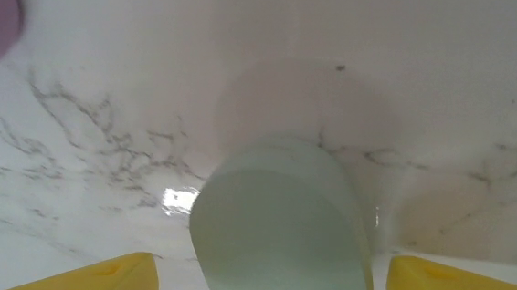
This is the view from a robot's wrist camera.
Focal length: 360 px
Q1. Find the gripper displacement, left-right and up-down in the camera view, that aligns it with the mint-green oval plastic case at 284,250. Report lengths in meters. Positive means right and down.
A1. [+0.003, -0.013]

